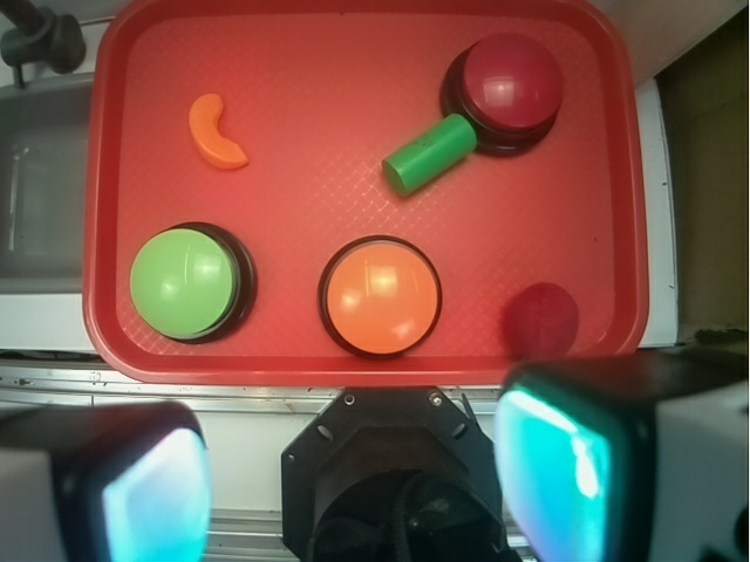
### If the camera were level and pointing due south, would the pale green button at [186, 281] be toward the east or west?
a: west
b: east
b

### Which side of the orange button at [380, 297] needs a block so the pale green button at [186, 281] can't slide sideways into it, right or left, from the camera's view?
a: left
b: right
a

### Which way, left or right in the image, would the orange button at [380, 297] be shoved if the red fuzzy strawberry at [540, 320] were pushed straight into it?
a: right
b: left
b

